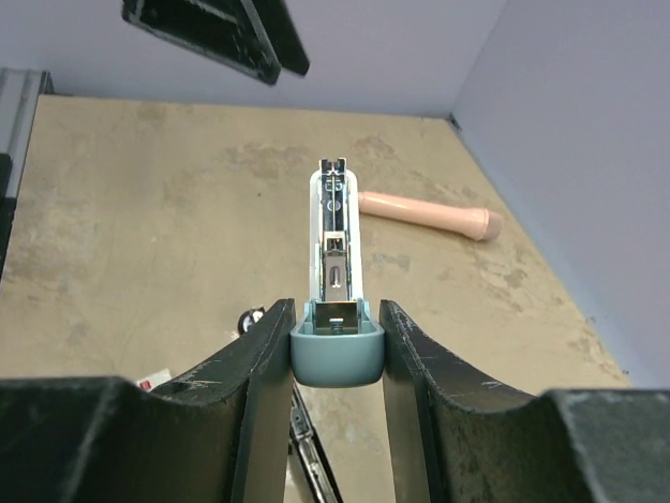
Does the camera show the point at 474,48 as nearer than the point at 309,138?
No

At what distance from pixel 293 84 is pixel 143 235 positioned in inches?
16.19

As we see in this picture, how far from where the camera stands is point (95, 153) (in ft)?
1.846

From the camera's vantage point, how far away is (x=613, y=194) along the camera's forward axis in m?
0.577

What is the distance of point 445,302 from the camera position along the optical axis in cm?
54.4

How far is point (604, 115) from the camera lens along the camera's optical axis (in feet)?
1.918

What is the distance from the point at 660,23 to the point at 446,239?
0.371 metres

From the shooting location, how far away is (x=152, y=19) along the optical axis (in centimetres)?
23.2

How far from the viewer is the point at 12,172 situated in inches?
20.04

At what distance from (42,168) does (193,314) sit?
0.282 meters

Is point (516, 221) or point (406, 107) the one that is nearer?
point (516, 221)

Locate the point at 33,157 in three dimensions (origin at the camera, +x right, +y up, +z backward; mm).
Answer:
(-378, 118, -532)

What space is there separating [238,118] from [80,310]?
1.301 feet

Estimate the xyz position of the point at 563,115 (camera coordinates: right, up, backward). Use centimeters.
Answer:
(35.4, 21.1, -64.5)

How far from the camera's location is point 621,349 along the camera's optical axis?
1.859 ft

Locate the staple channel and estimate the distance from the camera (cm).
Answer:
(335, 225), 14.6 cm

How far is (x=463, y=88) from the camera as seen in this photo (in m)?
0.860
